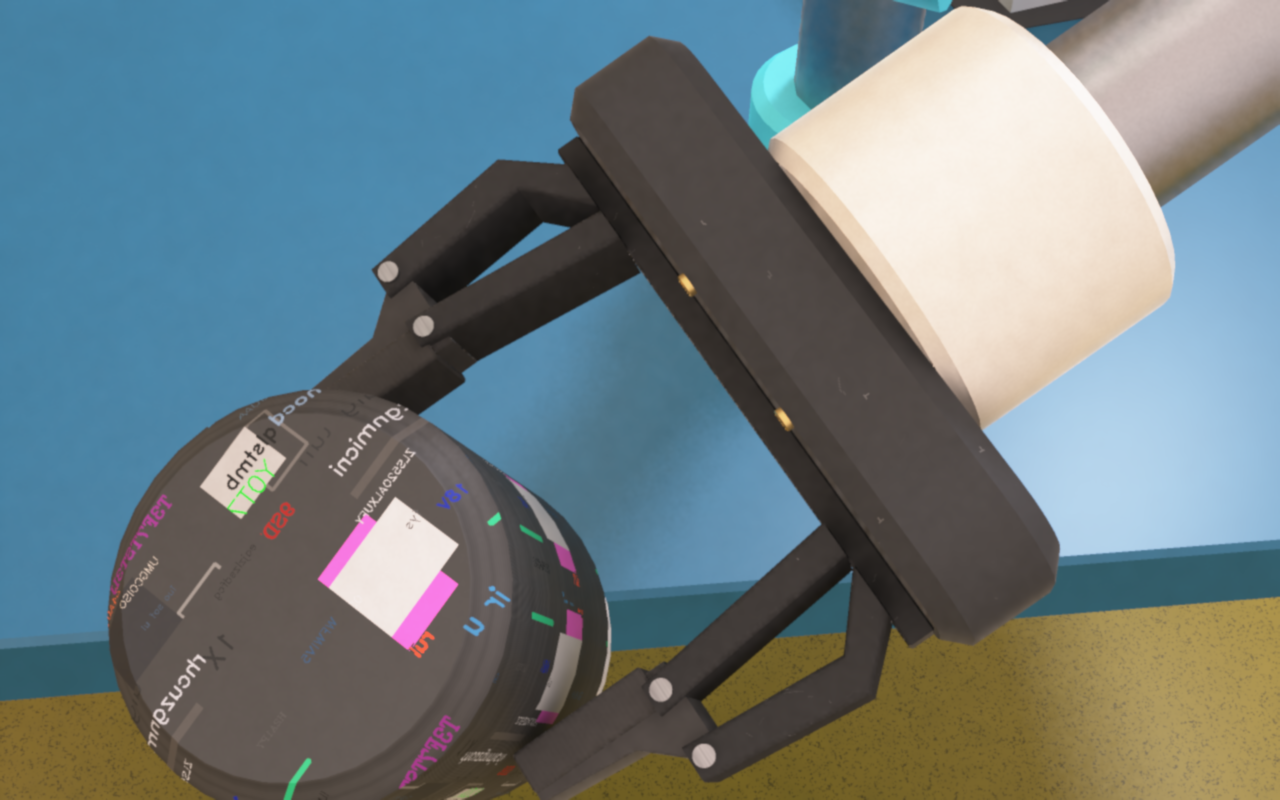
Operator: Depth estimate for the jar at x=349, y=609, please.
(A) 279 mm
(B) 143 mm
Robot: (A) 279 mm
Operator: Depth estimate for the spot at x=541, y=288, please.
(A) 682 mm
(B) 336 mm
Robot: (B) 336 mm
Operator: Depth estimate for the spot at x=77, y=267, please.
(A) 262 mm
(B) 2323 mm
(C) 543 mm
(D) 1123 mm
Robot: (C) 543 mm
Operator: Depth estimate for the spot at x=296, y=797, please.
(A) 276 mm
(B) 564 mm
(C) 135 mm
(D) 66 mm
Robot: (A) 276 mm
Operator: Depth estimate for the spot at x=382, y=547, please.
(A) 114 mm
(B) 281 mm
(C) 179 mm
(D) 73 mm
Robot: (B) 281 mm
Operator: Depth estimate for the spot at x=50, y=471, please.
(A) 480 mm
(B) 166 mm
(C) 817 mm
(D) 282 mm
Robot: (A) 480 mm
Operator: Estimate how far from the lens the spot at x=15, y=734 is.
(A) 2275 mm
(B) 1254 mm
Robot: (B) 1254 mm
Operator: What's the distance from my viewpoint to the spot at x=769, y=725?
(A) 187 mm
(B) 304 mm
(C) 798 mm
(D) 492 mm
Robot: (B) 304 mm
